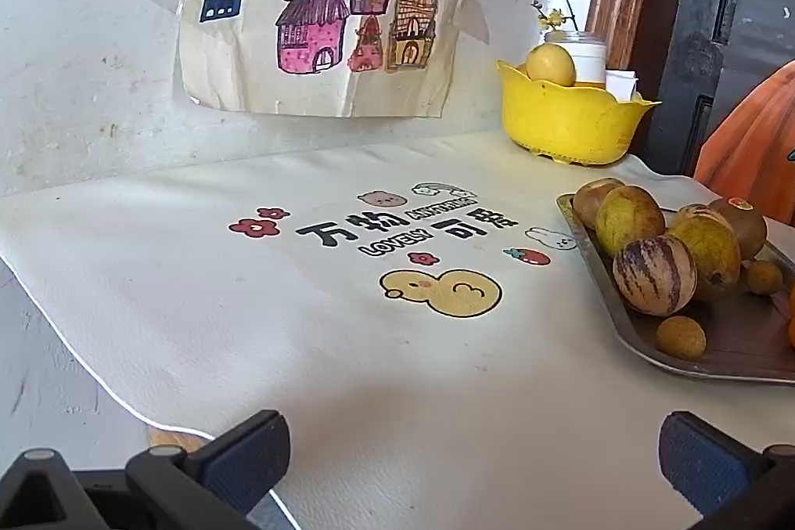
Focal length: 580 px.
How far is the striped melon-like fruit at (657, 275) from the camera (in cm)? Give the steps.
True span ~ 4.7 cm
Edges: (622, 295), (692, 257)
Span in the image = sqrt((692 - 622)**2 + (295 - 257)**2) = 80 px
Depth = focal length * true span / span in the image = 580 * 4.7 / 80 = 34.1 cm
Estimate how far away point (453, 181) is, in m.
0.535
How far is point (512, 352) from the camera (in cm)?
26.9
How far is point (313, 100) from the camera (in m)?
0.500
